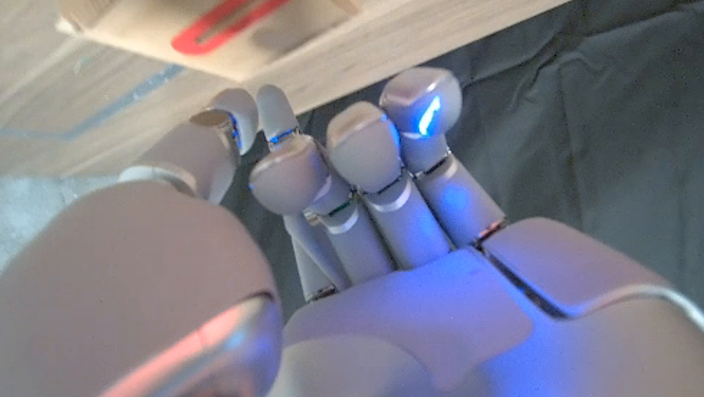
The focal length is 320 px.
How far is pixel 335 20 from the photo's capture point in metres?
0.158

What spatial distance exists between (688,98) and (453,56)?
0.922 feet

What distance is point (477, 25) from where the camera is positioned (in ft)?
1.296

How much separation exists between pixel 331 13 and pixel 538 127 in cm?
38.8

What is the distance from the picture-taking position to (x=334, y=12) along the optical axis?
0.151 m

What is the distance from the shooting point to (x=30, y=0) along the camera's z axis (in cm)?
22.2

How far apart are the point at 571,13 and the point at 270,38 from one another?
43.0cm

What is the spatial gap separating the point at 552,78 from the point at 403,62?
202 millimetres

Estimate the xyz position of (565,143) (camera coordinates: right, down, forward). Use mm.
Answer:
(288, -69, 420)

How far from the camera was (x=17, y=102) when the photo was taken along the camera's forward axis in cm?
33.1

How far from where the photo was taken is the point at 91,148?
49.3 centimetres

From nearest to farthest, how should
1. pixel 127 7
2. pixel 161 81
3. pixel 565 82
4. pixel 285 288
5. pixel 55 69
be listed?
pixel 127 7, pixel 55 69, pixel 161 81, pixel 565 82, pixel 285 288

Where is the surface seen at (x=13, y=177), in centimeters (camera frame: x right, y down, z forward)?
(-60.3, -3.5, 59.4)

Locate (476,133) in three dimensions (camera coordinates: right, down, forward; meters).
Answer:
(0.186, -0.090, 0.471)

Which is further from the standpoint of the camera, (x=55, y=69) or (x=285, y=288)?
(x=285, y=288)

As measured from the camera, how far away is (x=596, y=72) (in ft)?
1.302

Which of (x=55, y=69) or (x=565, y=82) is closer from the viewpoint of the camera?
(x=55, y=69)

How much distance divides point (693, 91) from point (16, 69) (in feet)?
2.262

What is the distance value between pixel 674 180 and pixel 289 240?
0.609 metres

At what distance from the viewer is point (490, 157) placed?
18.28 inches

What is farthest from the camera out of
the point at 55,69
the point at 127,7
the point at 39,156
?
the point at 39,156

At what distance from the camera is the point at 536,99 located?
1.410 ft

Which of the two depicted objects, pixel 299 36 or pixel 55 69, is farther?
pixel 55 69
